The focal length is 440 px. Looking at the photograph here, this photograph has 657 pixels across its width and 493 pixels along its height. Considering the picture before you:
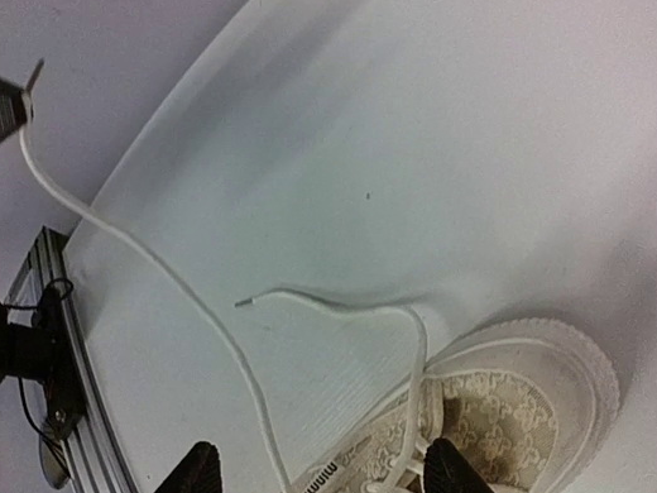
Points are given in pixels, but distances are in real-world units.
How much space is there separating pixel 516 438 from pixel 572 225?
0.123 m

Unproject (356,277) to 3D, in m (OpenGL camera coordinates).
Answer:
(0.019, -0.020, -0.285)

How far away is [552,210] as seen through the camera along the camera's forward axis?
230 mm

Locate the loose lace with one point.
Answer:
[334, 310]

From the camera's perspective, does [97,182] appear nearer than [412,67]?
No

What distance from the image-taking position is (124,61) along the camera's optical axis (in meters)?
0.462

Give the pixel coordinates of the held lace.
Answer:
(168, 267)

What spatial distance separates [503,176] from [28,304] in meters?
0.611

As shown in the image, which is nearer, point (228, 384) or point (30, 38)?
point (228, 384)

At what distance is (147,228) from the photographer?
1.429ft

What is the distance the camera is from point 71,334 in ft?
1.458

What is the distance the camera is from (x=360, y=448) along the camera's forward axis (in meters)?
0.194

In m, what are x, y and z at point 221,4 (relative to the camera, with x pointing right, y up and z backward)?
(-0.135, 0.306, -0.482)

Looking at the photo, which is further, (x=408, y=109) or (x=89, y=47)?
(x=89, y=47)

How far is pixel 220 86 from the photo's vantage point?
0.447 meters

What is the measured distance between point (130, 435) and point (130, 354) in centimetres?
8.0

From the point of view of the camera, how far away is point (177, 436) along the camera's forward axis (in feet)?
1.070

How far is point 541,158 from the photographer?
0.242 m

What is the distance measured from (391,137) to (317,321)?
141 mm
